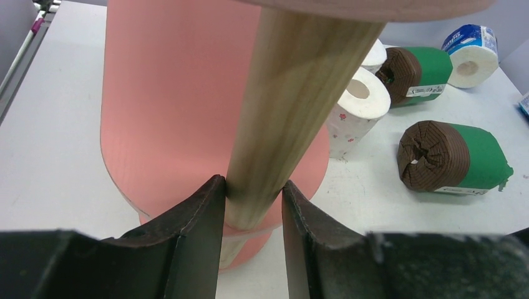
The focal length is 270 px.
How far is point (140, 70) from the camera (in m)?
0.222
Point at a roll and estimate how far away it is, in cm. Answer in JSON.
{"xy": [471, 43], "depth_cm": 58.8}
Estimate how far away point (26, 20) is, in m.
0.513
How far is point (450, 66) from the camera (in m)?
0.520
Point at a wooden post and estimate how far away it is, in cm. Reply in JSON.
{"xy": [311, 49], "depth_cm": 6.4}
